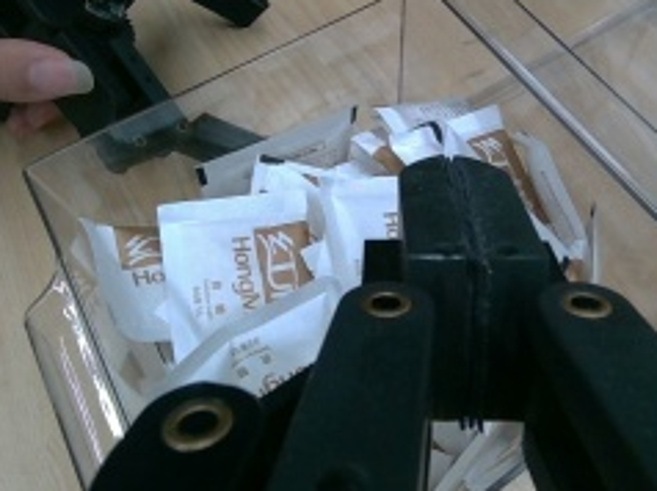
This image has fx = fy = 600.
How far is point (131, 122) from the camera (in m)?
0.190
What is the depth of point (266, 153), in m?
0.231
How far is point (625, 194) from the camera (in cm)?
16.3
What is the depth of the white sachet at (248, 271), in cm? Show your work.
Real size ≈ 4.4 cm
Edge pixels: (166, 281), (306, 265)
Size in pixels = √((306 − 166)² + (281 − 265)²) = 141 px
Distance from the camera = focal length × real size / size in pixels = 600 × 4.4 / 141 = 18.7 cm
